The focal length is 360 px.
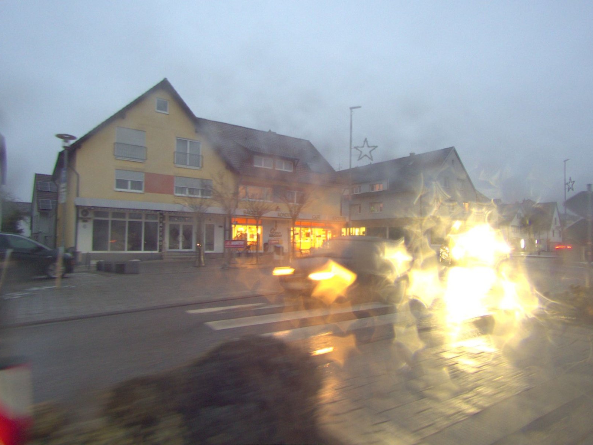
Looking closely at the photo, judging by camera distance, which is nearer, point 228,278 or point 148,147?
point 228,278

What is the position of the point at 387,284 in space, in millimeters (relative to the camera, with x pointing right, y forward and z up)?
(2484, 10105, -1629)

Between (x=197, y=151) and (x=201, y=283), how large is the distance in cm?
2062

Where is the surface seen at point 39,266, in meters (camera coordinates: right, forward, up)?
(-8.16, 11.19, -1.35)

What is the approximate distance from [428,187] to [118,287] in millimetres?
41084

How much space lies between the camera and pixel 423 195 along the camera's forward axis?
44.1 meters

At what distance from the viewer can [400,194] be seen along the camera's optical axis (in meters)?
46.6

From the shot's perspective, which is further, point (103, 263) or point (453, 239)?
point (453, 239)

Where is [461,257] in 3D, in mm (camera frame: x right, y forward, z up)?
(8269, 18796, -1707)

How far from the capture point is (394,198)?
47.3 metres

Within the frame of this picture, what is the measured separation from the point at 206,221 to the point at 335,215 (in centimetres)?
1256

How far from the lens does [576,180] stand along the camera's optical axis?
6.89m

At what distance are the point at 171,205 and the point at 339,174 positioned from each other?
59.6 feet

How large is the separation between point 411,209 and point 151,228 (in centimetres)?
3122

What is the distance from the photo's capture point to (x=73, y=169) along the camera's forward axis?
22.9 meters

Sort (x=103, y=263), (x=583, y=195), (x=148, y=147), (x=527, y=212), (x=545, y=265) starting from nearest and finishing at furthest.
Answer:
1. (x=583, y=195)
2. (x=545, y=265)
3. (x=103, y=263)
4. (x=148, y=147)
5. (x=527, y=212)

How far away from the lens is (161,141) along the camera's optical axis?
26245 mm

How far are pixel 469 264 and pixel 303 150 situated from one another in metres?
23.5

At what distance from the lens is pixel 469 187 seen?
49.1 metres

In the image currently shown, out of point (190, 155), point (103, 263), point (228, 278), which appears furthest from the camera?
point (190, 155)

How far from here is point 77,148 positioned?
2298 cm

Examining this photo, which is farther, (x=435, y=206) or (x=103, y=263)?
(x=435, y=206)

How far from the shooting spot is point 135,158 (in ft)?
82.4
